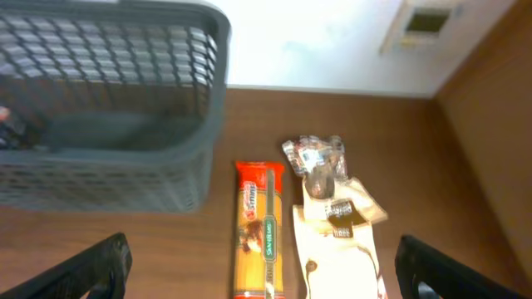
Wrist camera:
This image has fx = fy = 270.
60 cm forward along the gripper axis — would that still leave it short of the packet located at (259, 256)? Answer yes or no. no
